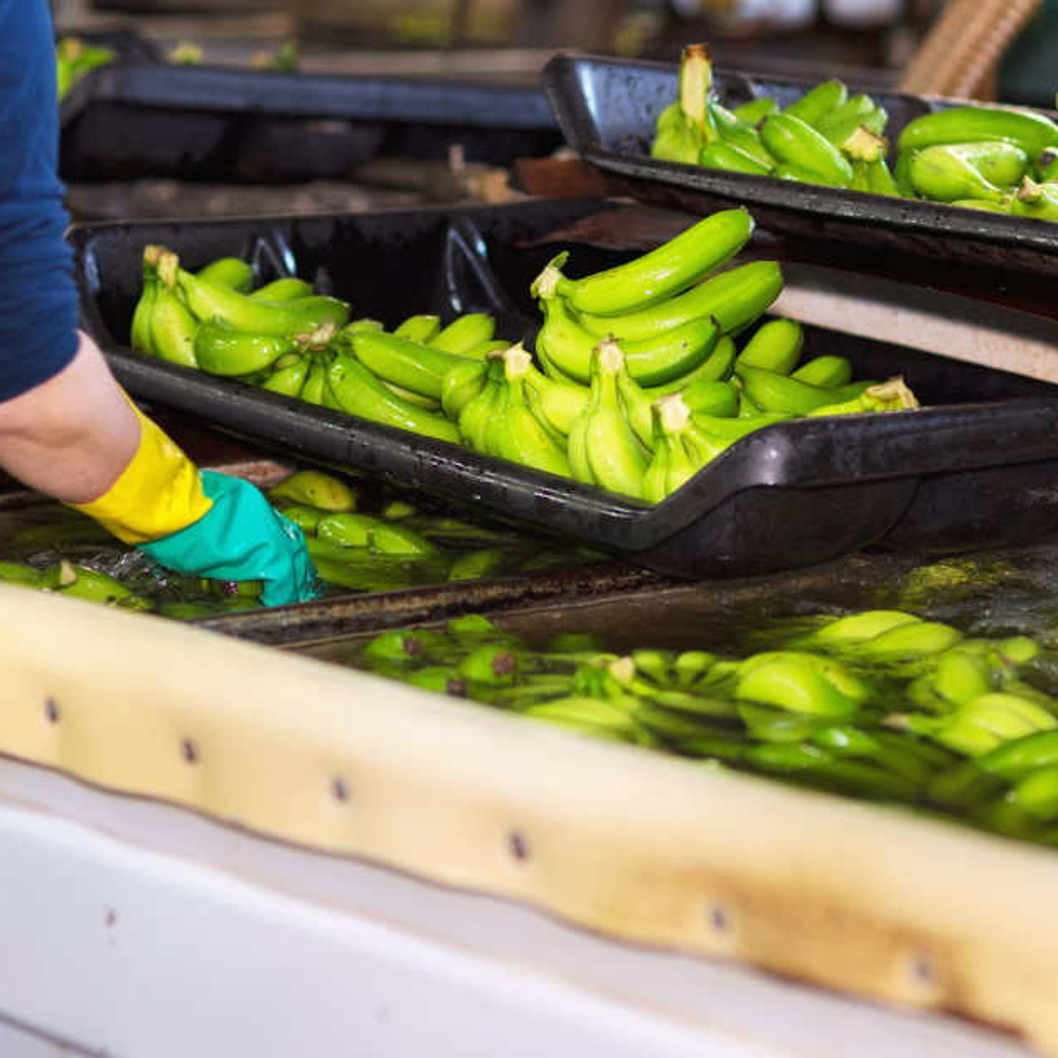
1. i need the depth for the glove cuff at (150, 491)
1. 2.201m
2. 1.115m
1. 2.201m
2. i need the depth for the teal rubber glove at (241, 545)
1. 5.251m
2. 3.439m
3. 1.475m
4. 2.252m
4. 2.252m
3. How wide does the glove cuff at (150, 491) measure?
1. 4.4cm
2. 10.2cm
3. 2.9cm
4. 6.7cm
2. 10.2cm
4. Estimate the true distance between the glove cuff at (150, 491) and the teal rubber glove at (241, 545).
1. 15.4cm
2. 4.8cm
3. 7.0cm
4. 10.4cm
4. 10.4cm
